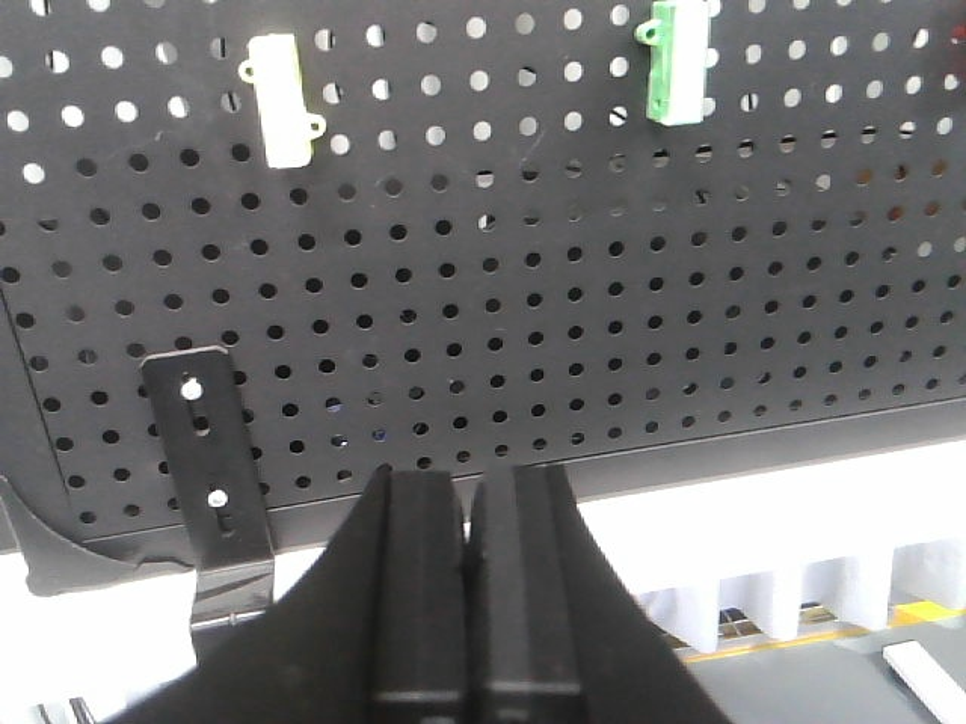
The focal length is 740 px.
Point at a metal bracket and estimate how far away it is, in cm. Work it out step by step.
Pixel: (192, 392)
Edge pixels: (179, 506), (259, 490)
Size in pixels = √((259 - 179)² + (506 - 490)²) = 82 px
Actual size ≈ 3.0 cm
Depth = focal length · actual size / size in pixels = 740 · 3.0 / 82 = 27.1 cm
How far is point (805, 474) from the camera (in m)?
0.328
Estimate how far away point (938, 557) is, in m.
1.309
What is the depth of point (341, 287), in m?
0.267
